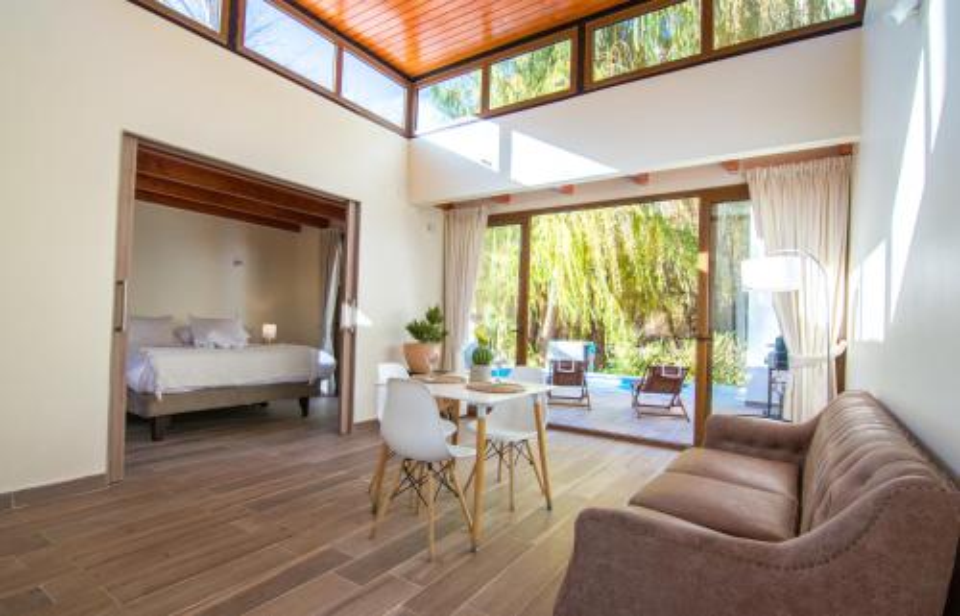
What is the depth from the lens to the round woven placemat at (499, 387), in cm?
294.7
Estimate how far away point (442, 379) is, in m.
3.273
